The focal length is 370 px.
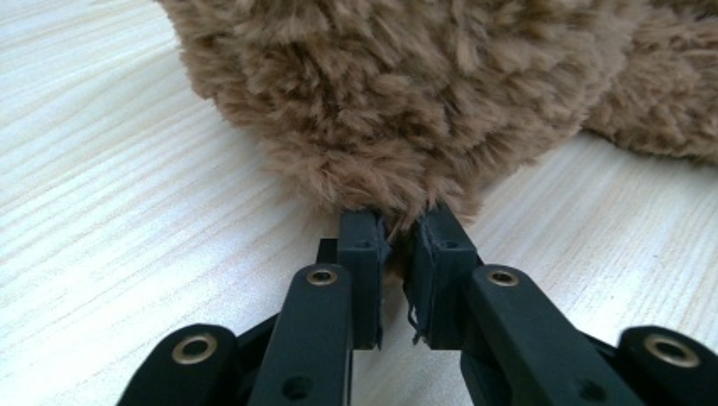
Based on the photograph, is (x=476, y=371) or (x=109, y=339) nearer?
(x=476, y=371)

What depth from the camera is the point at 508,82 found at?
0.261ft

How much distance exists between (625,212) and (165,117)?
7.14 inches

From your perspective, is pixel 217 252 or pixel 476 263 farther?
pixel 217 252

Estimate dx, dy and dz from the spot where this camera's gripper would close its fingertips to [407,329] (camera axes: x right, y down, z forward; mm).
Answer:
(3, 26, -15)

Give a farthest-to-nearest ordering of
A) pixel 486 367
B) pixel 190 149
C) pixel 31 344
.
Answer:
pixel 190 149 → pixel 31 344 → pixel 486 367

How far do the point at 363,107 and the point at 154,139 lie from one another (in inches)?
3.90

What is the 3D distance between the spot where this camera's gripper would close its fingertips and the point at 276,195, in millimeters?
42

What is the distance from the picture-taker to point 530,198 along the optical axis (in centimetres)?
13.6

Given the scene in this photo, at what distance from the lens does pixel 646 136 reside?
146 mm

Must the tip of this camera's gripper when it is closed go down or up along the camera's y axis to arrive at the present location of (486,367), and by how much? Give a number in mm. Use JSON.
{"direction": "down", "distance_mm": 23}

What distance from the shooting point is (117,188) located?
128mm

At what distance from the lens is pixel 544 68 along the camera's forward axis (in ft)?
0.255

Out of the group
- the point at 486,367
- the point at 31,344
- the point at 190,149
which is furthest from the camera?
the point at 190,149

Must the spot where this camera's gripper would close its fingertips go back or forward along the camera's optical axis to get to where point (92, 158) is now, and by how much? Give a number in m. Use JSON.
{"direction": "forward", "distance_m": 0.021}

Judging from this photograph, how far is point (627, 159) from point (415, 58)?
0.398 ft

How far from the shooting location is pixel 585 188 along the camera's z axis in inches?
5.50

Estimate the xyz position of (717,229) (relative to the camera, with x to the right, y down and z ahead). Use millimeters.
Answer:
(130, 9, 132)

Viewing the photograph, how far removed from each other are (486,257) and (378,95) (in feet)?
0.221

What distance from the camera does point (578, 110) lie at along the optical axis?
88 millimetres

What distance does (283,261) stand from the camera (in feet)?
0.382

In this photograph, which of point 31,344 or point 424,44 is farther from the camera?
point 31,344

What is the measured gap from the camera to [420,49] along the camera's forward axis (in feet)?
0.256

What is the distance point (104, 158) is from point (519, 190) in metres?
0.155

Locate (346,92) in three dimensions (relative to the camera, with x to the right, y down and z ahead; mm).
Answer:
(-3, -25, 81)

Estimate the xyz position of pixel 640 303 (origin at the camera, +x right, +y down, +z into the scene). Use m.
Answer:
(0.089, 0.032, 0.115)

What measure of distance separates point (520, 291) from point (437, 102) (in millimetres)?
43
